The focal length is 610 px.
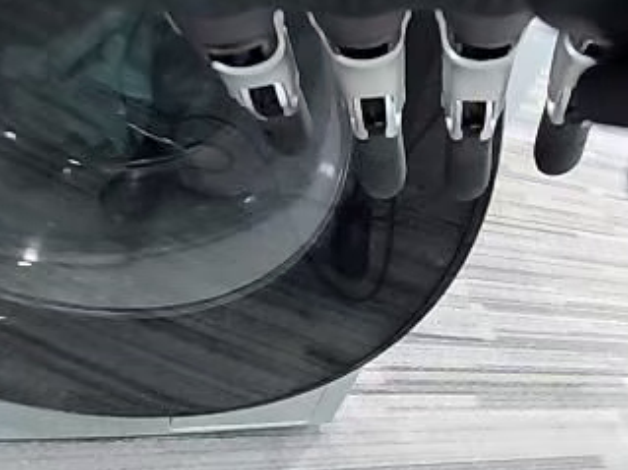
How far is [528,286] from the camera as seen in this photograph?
0.972 m

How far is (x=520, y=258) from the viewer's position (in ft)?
3.325

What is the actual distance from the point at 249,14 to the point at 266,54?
2.7 centimetres

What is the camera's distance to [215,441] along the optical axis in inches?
25.65

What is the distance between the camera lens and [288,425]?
66.4cm

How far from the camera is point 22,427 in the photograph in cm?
57.4

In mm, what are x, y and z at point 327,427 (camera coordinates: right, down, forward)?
(17, 216, 693)

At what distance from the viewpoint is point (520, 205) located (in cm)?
112.2

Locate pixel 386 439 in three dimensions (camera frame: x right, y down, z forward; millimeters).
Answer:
(84, 237, 703)

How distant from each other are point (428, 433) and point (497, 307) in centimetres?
26.7

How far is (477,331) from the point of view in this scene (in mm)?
864

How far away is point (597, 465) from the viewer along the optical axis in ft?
2.486

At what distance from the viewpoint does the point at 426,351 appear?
810mm

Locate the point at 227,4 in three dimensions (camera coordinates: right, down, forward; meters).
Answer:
(-0.012, -0.033, 0.095)
